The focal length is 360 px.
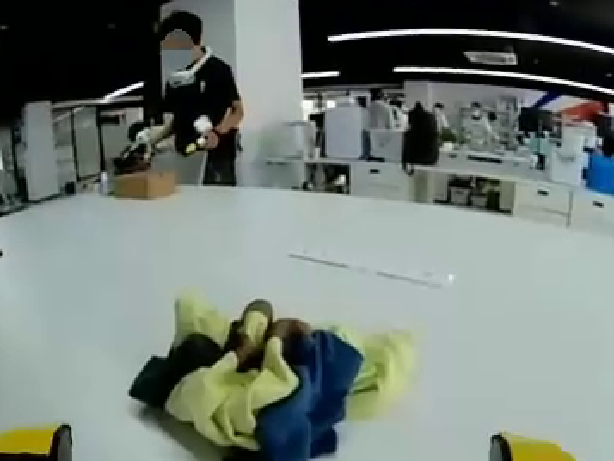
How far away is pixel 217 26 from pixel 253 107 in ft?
2.927

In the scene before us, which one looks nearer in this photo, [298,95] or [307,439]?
[307,439]

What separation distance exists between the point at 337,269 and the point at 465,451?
0.401 metres

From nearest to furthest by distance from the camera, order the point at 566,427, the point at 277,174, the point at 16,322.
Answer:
the point at 566,427, the point at 16,322, the point at 277,174

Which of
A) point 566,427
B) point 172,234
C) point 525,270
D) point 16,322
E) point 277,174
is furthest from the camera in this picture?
point 277,174

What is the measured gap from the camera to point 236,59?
117.20 inches

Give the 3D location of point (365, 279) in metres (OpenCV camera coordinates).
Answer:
(0.092, 0.075, 0.561)

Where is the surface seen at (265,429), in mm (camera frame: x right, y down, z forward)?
(-26, 134, 220)

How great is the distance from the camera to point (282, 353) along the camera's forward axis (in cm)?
27.2

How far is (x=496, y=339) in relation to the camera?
376 mm

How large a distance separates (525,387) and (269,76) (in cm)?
352.5

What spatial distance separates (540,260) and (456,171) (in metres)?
1.882

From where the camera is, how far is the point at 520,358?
33.0cm

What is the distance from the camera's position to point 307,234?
793 millimetres

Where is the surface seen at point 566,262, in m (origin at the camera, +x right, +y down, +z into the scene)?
(0.538, 0.051, 0.614)

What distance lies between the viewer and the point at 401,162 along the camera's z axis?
250.8 centimetres

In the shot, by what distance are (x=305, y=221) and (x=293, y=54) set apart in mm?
3314

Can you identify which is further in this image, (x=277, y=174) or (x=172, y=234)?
(x=277, y=174)

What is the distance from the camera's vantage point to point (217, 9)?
2.927m

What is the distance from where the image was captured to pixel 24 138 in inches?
170.47

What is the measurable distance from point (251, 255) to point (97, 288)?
0.289 metres

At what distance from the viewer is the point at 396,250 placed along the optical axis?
69.4 centimetres

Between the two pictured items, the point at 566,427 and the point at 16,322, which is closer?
the point at 566,427
